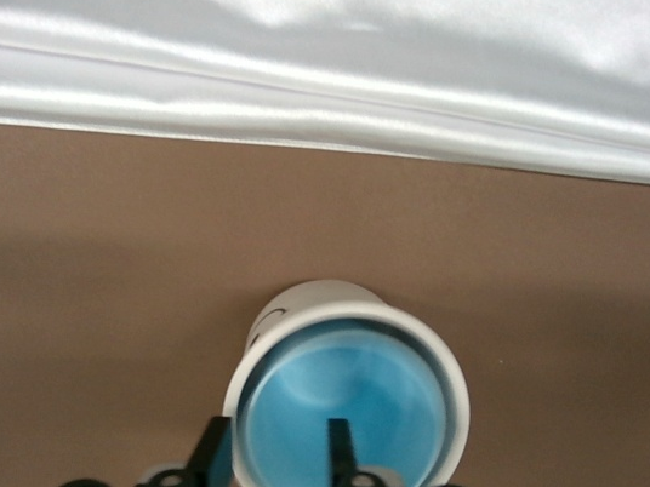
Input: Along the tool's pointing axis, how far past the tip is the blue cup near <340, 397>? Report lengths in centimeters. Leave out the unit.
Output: 3.1
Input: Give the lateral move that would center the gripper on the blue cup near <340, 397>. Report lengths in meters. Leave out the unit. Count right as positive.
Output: +0.023
